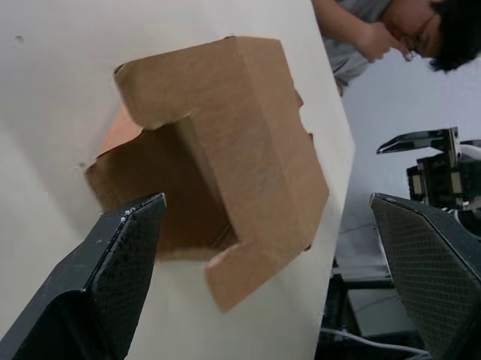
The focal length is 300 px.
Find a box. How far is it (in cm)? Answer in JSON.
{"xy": [216, 139], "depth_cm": 11.1}
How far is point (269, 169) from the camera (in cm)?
12.8
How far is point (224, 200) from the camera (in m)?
0.114
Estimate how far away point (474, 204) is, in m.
0.257
